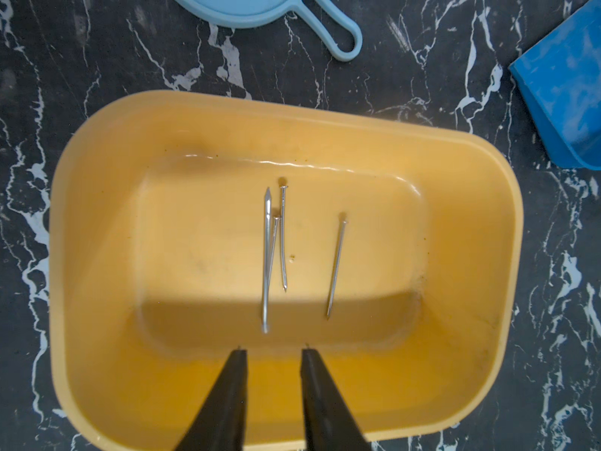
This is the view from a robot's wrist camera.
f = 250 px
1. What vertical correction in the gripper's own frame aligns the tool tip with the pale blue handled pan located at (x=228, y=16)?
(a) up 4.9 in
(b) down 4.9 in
(a)
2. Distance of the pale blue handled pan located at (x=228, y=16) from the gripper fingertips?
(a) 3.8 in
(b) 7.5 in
(b)
